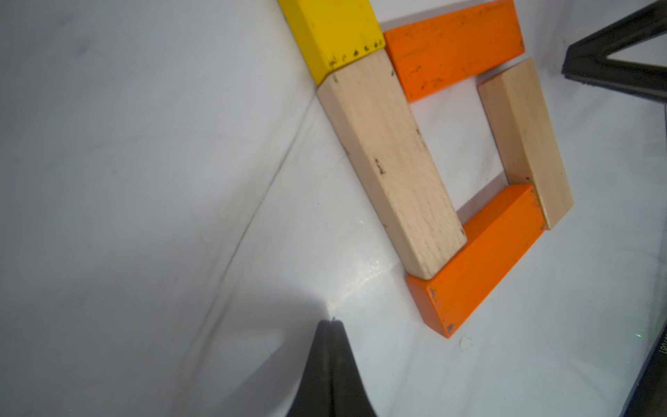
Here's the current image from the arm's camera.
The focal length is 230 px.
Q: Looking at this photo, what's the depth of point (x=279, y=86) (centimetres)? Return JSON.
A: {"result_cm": 9.0}
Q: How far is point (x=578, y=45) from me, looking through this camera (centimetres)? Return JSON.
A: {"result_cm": 13.0}
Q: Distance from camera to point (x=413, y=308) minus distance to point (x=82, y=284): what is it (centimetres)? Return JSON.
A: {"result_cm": 4.6}
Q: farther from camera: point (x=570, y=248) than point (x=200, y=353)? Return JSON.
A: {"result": true}
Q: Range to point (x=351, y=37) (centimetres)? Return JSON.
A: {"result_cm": 8.6}
